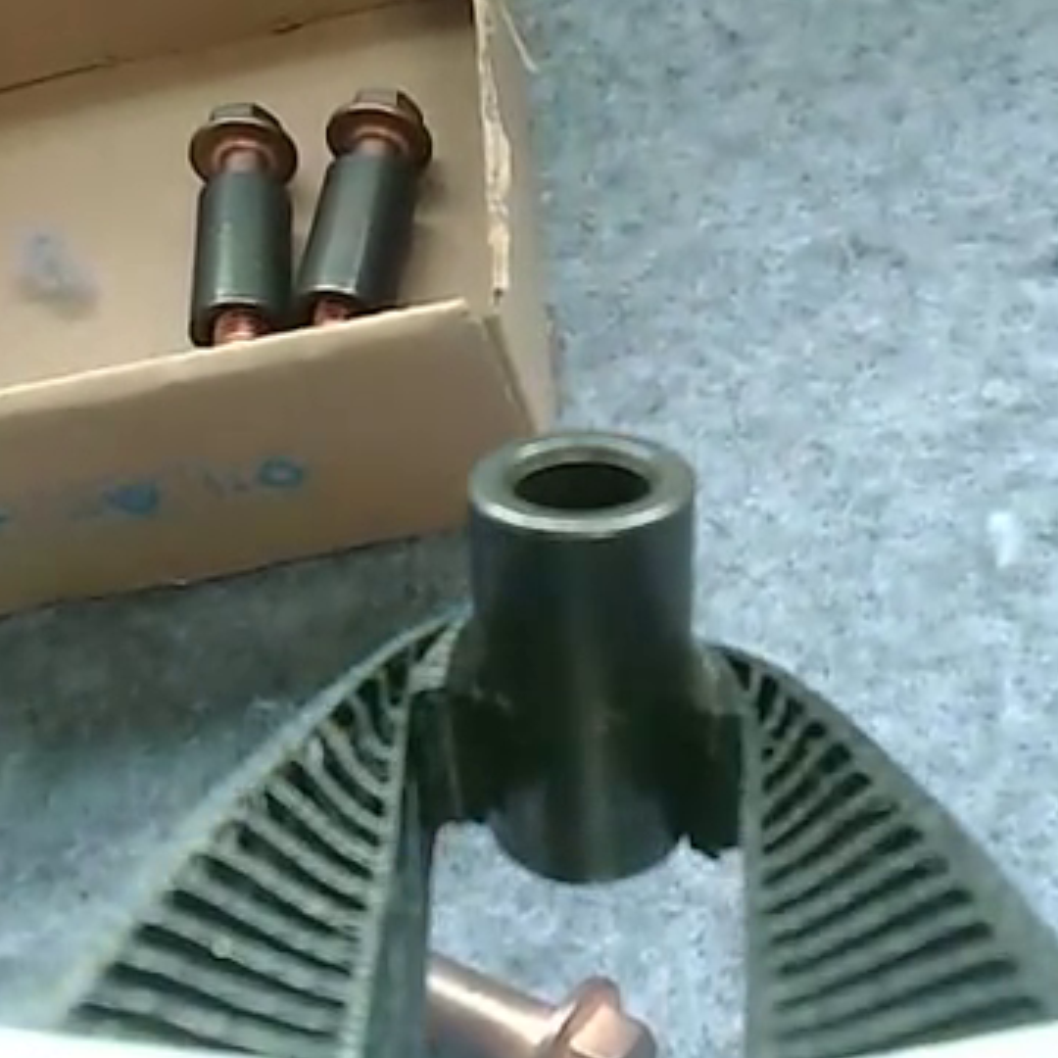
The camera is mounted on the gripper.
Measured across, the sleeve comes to 2 cm.
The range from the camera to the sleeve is 10 cm.
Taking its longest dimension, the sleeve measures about 4 cm.
